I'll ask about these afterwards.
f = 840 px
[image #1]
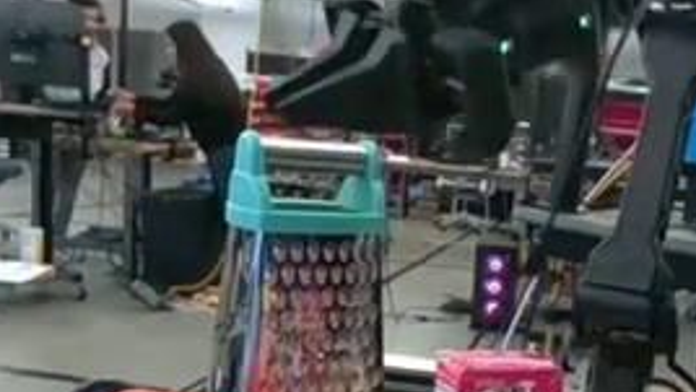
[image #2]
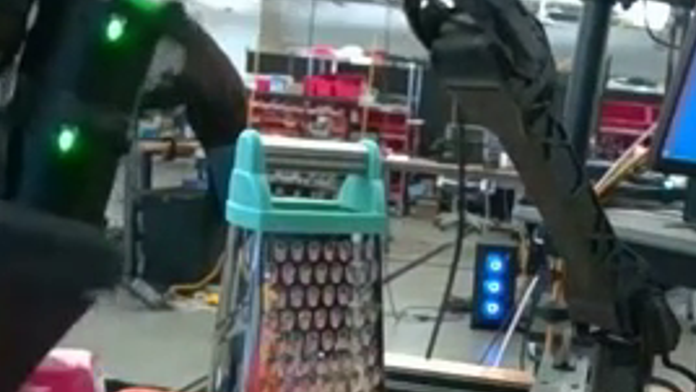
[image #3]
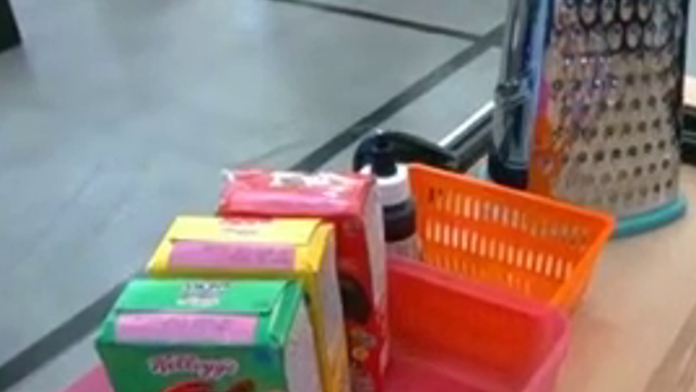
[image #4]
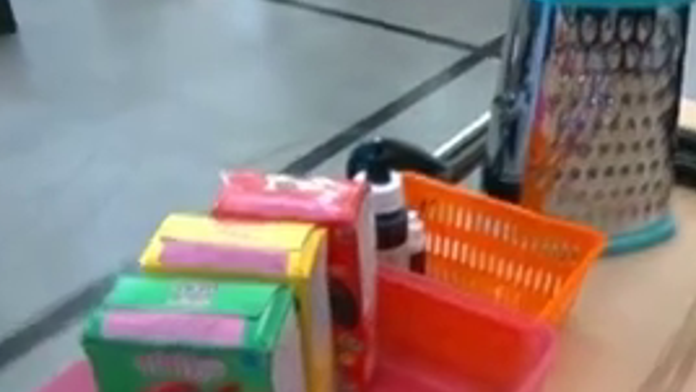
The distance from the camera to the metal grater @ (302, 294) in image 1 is 2 feet.
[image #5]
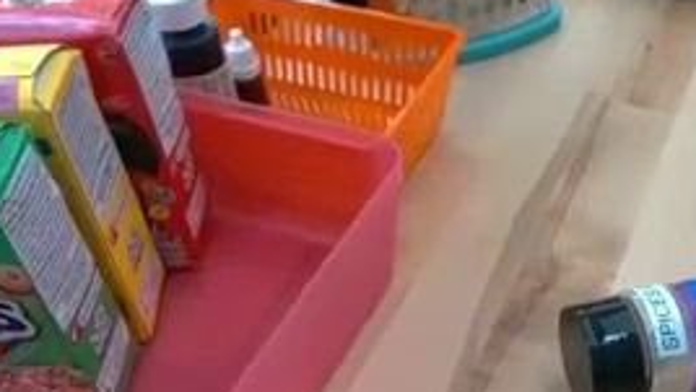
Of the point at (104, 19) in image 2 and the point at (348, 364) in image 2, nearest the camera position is the point at (104, 19) in image 2.
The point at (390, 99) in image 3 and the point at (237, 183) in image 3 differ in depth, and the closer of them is the point at (237, 183) in image 3.
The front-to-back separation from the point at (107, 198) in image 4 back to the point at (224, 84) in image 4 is 2 feet.
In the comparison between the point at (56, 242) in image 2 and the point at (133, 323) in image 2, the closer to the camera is the point at (56, 242) in image 2.
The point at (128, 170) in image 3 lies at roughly 8 feet from the camera.
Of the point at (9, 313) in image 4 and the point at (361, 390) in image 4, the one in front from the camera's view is the point at (361, 390) in image 4.
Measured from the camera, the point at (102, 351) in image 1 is 10 feet away.
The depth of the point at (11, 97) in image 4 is 10 feet.
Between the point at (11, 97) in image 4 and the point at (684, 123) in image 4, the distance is 8 feet.
